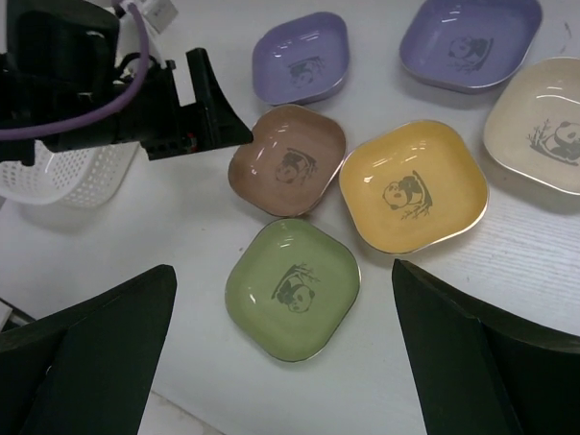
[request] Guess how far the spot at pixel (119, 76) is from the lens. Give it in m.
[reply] 0.362
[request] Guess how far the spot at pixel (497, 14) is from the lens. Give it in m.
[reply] 0.464
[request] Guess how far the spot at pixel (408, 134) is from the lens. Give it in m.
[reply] 0.438
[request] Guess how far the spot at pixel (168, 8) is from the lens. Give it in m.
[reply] 0.387
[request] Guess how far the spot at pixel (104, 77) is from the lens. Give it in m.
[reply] 0.310
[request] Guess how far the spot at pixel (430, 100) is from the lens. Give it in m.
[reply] 0.471
